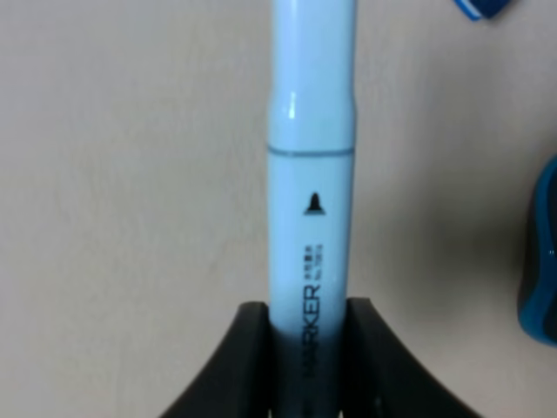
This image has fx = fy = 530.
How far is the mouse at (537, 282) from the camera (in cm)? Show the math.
Actual size ≈ 7.4 cm
Edges: (537, 181), (537, 340)
Apparent size = 340 − 181 = 159 px
Distance = focal length × actual size ÷ apparent size = 530 × 7.4 ÷ 159 = 24.7 cm
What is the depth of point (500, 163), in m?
0.245
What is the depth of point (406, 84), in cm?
23.7
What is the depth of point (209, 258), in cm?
26.4
